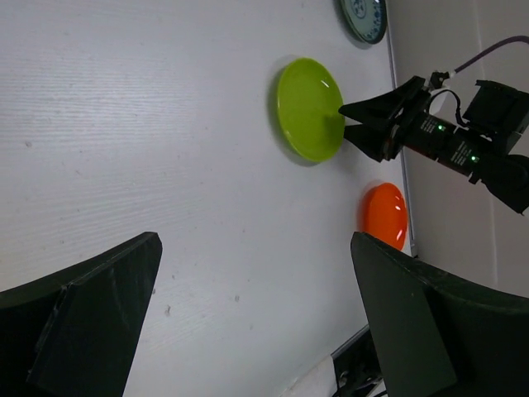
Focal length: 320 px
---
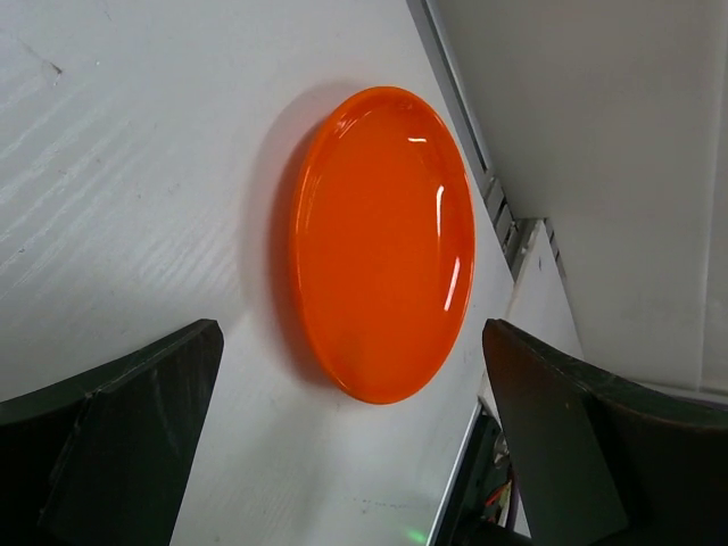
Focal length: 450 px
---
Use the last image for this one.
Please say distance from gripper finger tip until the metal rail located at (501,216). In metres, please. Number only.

0.294

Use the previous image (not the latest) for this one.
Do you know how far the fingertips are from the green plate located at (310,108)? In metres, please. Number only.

0.380

